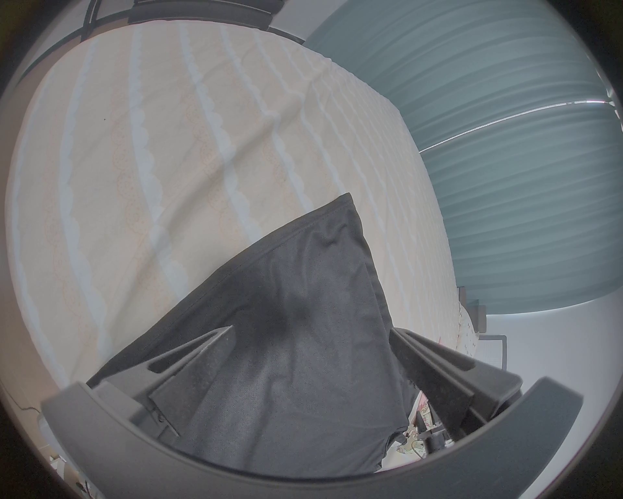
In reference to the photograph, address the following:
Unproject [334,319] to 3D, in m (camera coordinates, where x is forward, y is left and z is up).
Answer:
(0.191, -0.027, -0.081)

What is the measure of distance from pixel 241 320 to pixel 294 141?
0.718ft

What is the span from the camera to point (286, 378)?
0.465 ft

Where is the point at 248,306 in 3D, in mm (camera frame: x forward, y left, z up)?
(134, 53, -47)

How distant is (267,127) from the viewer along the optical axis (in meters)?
0.175

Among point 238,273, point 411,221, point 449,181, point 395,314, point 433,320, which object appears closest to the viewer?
point 238,273

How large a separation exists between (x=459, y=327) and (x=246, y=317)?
152.0cm

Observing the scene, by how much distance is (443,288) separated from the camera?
656 mm

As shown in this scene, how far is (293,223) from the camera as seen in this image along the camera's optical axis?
180mm

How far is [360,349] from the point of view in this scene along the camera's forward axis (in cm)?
21.2

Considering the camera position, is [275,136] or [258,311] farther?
[275,136]

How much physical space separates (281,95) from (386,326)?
40.8cm

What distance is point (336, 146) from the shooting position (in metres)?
0.261

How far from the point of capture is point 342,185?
0.249m

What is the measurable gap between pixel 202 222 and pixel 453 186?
156.6 centimetres

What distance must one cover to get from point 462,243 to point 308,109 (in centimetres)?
162.1

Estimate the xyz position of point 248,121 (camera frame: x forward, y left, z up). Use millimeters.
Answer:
(161, 72, 150)

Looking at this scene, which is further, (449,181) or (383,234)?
(449,181)

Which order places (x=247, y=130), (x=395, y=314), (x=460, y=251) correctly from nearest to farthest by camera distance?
(x=247, y=130) → (x=395, y=314) → (x=460, y=251)

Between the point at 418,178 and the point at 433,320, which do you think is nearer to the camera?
the point at 433,320

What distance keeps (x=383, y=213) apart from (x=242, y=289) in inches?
11.62

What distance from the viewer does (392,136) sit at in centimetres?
51.4

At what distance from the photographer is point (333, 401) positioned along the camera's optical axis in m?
0.168
